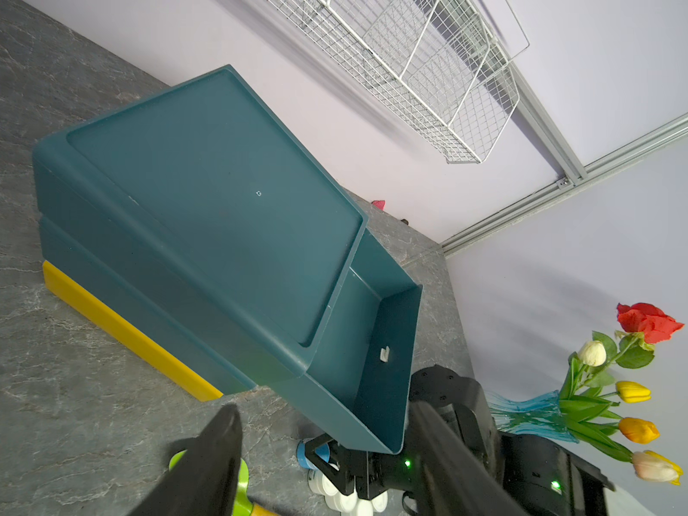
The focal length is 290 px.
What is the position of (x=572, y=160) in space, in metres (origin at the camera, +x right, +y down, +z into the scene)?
(0.538, -0.219, 0.732)

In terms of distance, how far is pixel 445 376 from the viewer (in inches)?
10.79

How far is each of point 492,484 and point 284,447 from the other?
396mm

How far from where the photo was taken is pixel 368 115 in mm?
605

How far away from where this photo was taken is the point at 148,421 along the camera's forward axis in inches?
11.77

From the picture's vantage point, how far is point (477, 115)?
0.605 metres

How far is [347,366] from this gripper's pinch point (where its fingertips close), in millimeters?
241

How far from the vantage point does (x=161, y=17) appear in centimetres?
42.1

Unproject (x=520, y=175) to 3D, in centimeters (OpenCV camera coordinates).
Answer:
(45.5, -20.3, 79.4)

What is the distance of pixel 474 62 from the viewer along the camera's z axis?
517 millimetres

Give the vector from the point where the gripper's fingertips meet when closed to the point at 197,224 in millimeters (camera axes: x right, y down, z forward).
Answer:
(-92, -71, 93)

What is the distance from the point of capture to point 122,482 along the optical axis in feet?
0.881

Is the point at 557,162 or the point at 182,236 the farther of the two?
the point at 557,162

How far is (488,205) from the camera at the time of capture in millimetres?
890

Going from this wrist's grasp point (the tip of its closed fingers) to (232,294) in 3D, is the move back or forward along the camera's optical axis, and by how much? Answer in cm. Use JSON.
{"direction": "forward", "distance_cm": 9.1}

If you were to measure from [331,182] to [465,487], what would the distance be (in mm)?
270

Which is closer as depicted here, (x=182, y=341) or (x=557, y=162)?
(x=182, y=341)

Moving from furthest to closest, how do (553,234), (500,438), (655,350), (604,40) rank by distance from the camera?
(553,234) > (655,350) > (604,40) > (500,438)

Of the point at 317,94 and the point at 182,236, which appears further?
the point at 317,94

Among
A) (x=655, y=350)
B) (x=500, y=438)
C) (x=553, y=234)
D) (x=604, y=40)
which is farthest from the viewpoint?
(x=553, y=234)

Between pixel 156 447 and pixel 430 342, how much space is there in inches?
23.73

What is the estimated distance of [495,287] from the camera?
2.862 ft

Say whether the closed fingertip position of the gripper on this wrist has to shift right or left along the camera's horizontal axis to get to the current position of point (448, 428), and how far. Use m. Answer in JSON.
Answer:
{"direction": "right", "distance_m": 0.036}

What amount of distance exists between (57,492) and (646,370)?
0.891m

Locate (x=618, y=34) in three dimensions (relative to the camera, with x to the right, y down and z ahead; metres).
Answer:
(0.462, -0.356, 0.525)

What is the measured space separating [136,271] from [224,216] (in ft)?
0.225

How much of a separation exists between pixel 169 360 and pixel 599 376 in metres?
0.740
